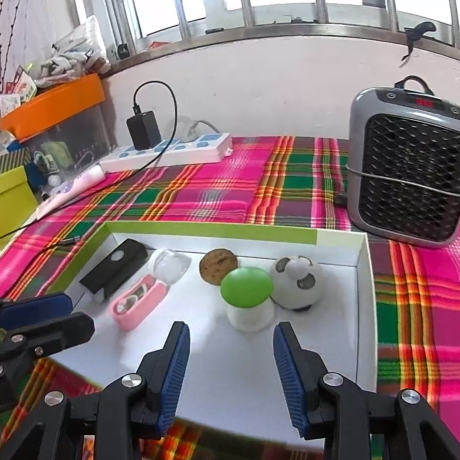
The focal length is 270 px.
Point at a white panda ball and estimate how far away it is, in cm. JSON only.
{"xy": [296, 281], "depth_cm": 17.7}
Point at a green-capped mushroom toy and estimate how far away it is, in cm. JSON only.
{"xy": [247, 297], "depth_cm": 16.2}
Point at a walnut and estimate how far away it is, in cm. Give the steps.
Position in the image: (216, 266)
Edge pixels: (203, 279), (231, 251)
Span in the image = √((231 − 203)² + (279 − 251)²) = 40 px
Real span ≈ 3.0 cm
Depth = focal length × real span / span in the image = 270 × 3.0 / 40 = 20.2 cm
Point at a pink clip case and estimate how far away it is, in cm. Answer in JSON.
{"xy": [139, 298], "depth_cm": 19.8}
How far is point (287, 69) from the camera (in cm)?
40.0
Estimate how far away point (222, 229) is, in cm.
21.4
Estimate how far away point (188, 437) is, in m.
0.129
